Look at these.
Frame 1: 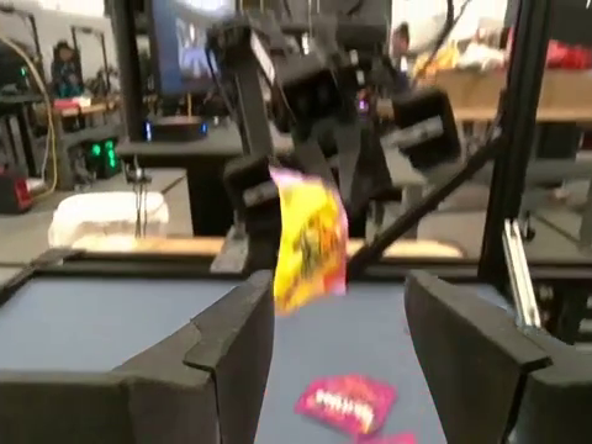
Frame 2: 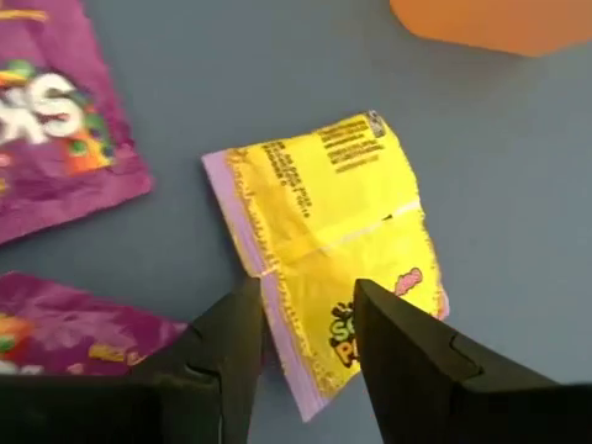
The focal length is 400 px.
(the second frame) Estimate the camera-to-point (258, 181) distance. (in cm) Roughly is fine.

12 cm

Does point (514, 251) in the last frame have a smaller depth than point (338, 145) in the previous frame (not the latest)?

yes

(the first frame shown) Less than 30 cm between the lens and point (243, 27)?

no

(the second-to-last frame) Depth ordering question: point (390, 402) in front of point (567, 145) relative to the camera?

yes

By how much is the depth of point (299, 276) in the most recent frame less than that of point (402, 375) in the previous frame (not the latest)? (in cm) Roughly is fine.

31 cm

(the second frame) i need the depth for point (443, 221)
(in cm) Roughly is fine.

17 cm

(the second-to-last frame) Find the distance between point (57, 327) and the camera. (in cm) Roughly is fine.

51 cm

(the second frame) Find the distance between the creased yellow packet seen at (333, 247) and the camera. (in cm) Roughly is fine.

12 cm

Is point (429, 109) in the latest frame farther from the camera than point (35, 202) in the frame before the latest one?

no

